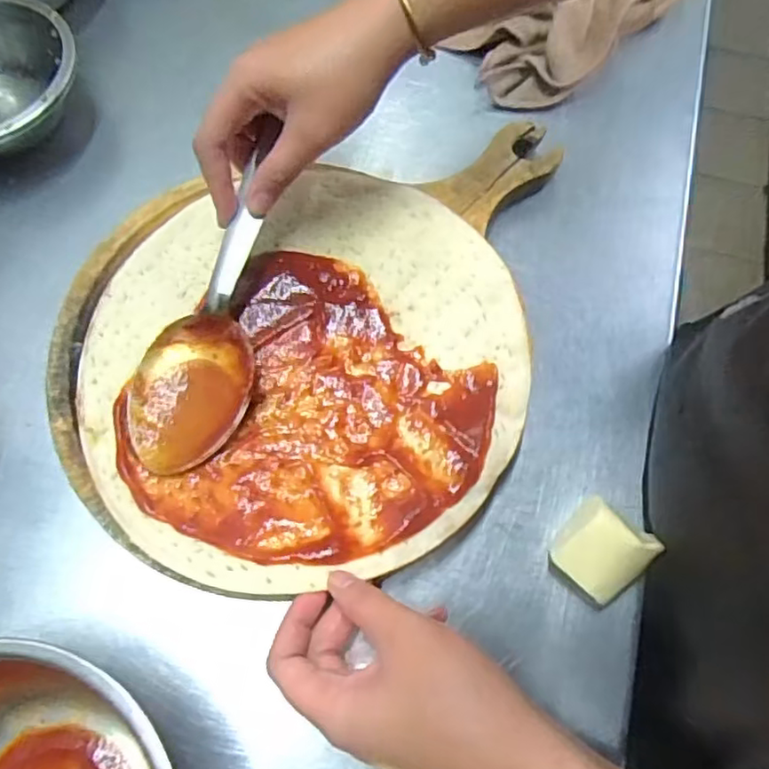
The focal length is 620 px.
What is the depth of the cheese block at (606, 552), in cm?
32.8
